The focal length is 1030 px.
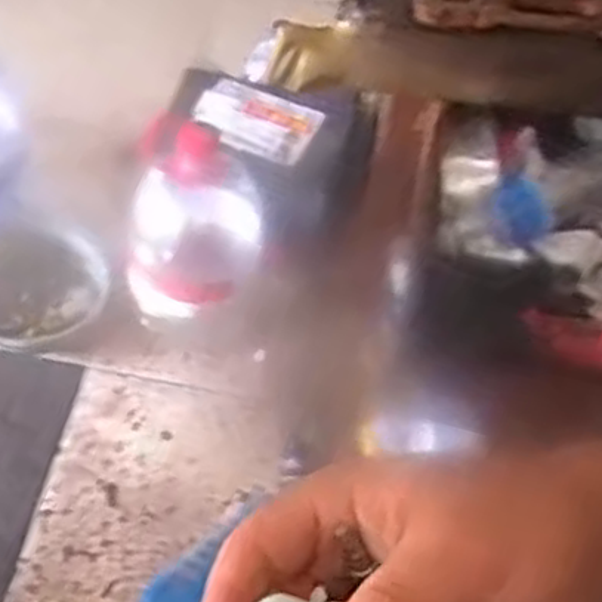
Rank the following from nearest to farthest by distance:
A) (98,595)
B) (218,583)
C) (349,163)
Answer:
(218,583)
(98,595)
(349,163)

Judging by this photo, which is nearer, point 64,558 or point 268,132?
point 64,558

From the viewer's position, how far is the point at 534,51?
1.103 meters

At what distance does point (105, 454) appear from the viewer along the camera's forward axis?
5.578 feet

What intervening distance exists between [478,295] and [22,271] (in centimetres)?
104.9

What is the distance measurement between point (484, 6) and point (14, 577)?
1.072 metres

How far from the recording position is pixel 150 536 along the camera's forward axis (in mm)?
1604

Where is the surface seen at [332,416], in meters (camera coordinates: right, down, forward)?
(0.053, 0.208, 1.872)

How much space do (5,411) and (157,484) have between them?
294mm

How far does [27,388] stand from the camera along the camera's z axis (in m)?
1.739

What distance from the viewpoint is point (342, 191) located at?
180.9 cm

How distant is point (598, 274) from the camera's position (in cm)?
109.6

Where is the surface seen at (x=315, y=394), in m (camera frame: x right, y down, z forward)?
(0.024, 0.168, 1.867)

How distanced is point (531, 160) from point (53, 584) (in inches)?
37.13

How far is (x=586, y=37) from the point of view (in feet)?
3.618

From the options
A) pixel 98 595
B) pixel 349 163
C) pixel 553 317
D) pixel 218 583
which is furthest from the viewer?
pixel 349 163

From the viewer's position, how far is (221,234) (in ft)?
5.764

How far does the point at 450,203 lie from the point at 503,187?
58mm

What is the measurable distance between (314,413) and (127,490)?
383 mm

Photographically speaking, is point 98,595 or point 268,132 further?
point 268,132

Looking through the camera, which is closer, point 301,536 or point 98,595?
point 301,536

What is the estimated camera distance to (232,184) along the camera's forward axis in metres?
1.720

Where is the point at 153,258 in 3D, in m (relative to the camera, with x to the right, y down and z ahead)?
(-0.251, -0.072, 1.731)
